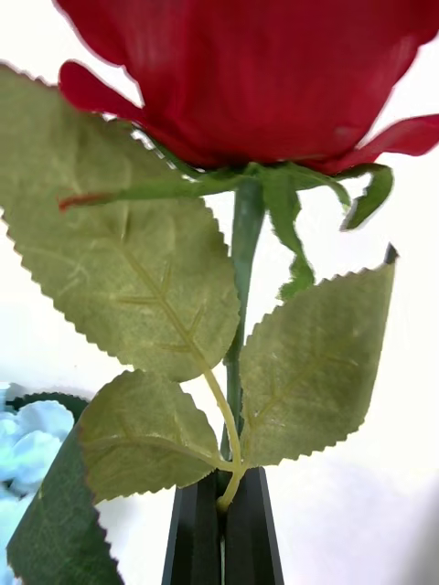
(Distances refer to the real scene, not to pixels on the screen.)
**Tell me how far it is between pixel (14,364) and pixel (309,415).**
20.4 centimeters.

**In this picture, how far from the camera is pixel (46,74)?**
20.3 centimeters.

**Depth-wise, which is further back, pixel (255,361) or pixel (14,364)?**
Pixel (14,364).

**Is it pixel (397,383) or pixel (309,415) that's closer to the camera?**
Pixel (309,415).

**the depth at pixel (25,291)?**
21.8 centimeters.

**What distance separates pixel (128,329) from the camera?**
8.7 centimeters.

